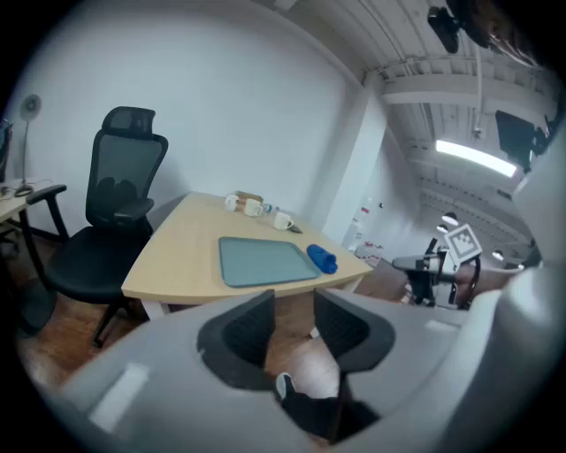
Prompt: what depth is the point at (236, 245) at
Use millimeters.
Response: About 469 millimeters

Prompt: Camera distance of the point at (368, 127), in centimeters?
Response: About 122.9 centimeters

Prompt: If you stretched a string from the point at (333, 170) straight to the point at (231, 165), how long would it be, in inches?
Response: About 42.5 inches

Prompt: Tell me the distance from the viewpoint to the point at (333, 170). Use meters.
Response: About 1.402 meters

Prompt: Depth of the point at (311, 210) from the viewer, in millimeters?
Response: About 1565 millimeters

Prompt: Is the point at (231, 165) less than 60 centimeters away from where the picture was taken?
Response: No

